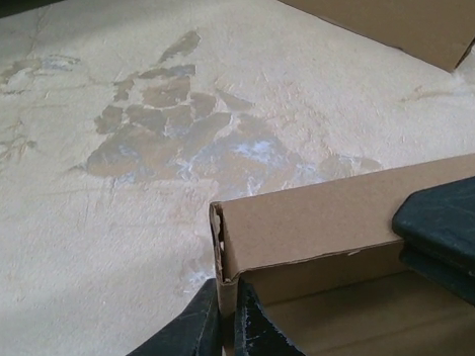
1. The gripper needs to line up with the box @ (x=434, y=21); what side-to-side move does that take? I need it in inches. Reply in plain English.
Compared with the fingertips, the box @ (x=434, y=21) sits off to the side by 5 inches to the right.
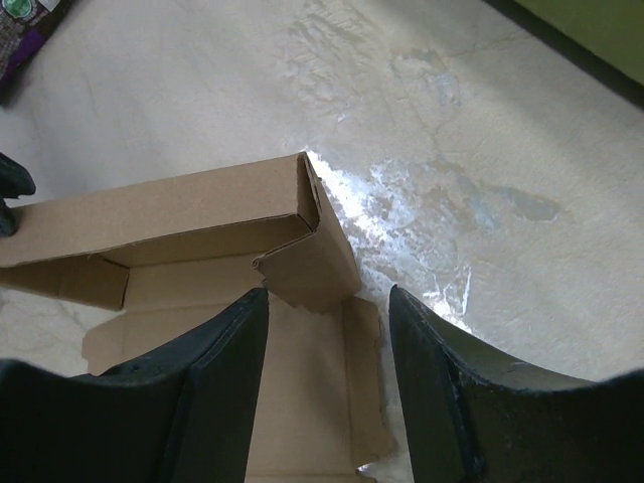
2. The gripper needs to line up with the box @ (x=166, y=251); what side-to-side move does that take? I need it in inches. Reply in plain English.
Compared with the fingertips, the box @ (x=166, y=251) sits off to the side by 3 inches to the left.
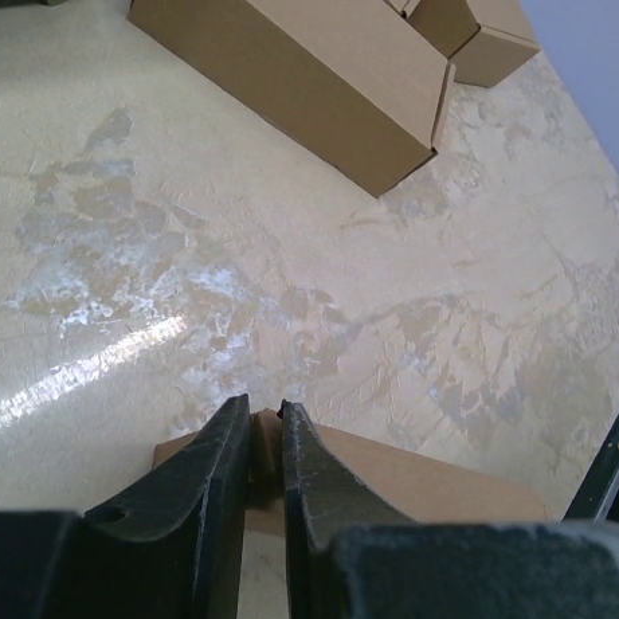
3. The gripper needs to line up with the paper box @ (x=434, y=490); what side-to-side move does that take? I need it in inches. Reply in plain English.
Compared with the fingertips, the paper box @ (x=434, y=490) sits off to the side by 2 inches to the right.
